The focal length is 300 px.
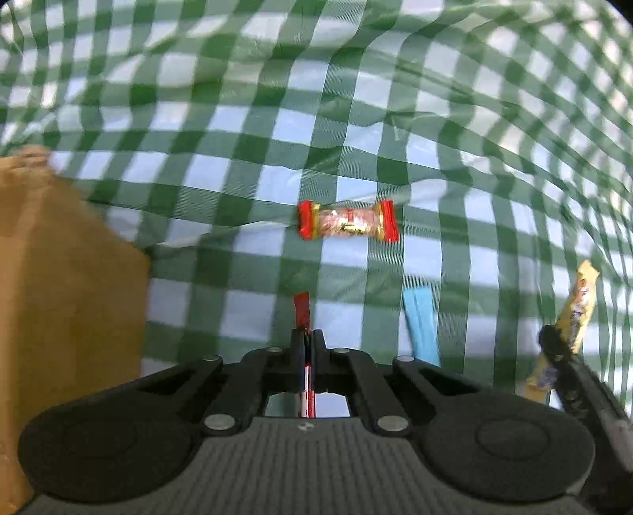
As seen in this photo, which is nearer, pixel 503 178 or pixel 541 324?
pixel 541 324

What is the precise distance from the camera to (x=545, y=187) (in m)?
0.24

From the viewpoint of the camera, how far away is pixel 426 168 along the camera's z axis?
0.738 ft

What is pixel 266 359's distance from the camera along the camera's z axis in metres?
0.10

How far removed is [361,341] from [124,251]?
0.16 m

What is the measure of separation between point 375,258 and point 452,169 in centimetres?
11.7

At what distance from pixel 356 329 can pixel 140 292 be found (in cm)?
14.5

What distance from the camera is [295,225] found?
0.660 ft

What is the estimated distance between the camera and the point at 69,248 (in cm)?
9.3

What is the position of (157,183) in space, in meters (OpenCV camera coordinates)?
(-0.118, -0.063, 0.202)

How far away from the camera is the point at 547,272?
21.3 cm

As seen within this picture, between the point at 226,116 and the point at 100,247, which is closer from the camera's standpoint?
the point at 100,247

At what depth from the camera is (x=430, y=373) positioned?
0.268 feet

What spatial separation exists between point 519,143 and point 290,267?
0.940 feet

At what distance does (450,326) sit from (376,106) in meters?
0.19

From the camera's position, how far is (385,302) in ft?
0.64

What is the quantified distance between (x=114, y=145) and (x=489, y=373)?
372 millimetres

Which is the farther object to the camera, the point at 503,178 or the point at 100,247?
the point at 503,178

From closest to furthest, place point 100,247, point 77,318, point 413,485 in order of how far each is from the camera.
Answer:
point 413,485, point 77,318, point 100,247

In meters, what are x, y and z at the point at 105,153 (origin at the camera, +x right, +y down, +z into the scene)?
(-0.184, -0.101, 0.206)

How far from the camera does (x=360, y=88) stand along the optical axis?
0.729 ft

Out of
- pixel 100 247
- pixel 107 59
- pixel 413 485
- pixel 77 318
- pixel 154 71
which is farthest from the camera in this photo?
pixel 107 59

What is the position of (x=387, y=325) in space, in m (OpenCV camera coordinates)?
(0.053, 0.040, 0.190)
